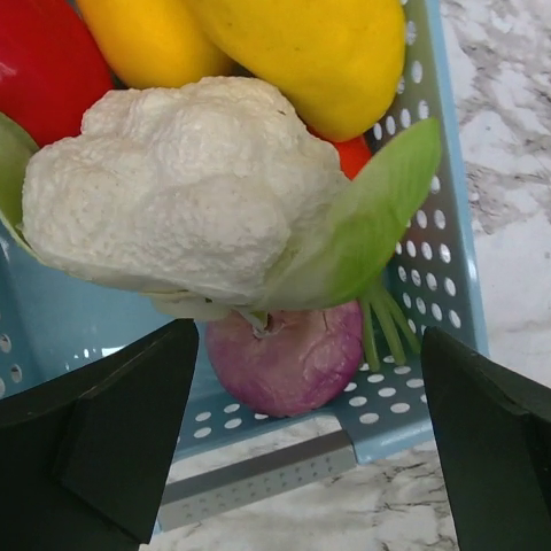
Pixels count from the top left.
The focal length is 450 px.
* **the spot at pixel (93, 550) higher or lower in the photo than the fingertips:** lower
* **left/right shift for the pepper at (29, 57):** 9.0 centimeters left
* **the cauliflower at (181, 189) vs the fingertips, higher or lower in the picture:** higher
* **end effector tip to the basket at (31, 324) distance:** 15.7 centimeters
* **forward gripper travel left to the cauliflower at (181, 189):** 1.5 centimeters
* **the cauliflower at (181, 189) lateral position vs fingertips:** 3.2 centimeters left
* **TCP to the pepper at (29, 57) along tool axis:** 6.7 centimeters
